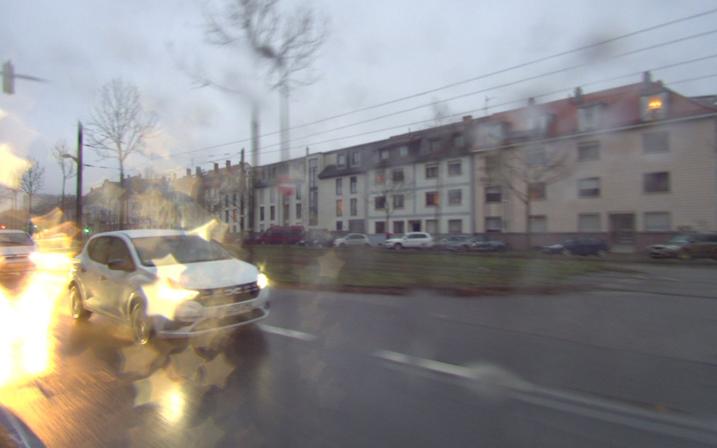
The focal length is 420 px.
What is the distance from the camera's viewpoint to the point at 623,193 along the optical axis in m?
33.9

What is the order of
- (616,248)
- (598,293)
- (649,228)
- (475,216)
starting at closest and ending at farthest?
(598,293)
(649,228)
(616,248)
(475,216)

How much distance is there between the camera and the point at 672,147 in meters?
31.8

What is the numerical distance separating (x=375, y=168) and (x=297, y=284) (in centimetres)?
4169

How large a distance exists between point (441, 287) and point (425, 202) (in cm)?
3800

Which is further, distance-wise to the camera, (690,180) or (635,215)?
(635,215)

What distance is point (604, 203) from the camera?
3476cm

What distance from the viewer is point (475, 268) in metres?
15.2

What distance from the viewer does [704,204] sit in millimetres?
30526

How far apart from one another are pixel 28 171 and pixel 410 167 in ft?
128

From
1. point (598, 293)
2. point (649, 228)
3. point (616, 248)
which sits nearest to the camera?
point (598, 293)

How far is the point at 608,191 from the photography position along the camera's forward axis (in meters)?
34.6

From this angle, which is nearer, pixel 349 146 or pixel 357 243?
pixel 349 146

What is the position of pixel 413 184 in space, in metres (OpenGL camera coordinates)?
(6.27, 4.42, -47.81)

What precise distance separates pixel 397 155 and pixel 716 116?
29.0m

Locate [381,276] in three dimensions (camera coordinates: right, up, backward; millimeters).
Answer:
(654, -1449, -11810)

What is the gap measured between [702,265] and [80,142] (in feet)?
119

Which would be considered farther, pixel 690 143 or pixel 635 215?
pixel 635 215

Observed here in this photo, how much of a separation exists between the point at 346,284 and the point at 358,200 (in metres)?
44.1

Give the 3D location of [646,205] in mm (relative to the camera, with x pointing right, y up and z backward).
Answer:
(22284, 1363, -32854)

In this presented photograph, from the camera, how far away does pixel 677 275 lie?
12917 millimetres

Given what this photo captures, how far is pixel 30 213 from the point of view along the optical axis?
1562 inches

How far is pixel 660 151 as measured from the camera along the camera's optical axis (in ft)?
106
